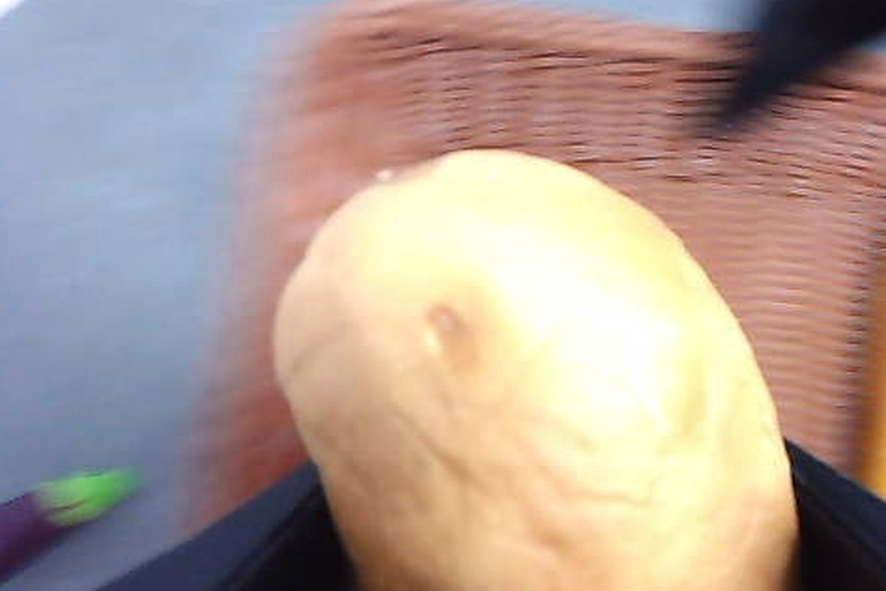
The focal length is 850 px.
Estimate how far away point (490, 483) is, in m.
0.085
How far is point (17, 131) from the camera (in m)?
0.575
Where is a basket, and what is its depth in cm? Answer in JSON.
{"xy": [567, 100], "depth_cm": 32.9}
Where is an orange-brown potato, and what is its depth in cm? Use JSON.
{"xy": [539, 401], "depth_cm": 8.4}
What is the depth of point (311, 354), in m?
0.094
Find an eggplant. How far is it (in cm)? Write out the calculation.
Position in the image: (25, 520)
Opposite edges: (14, 498), (46, 548)
Span in pixels = √((46 - 14)² + (548 - 498)²) = 59 px
Real span ≈ 3.0 cm
Distance = focal length · real span / span in pixels = 850 · 3.0 / 59 = 43.2 cm
